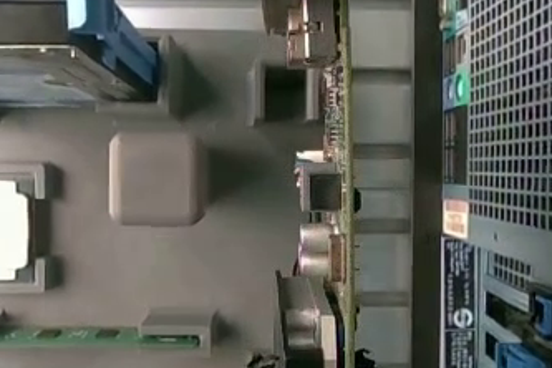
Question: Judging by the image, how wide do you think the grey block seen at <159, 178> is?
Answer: About 30 mm.

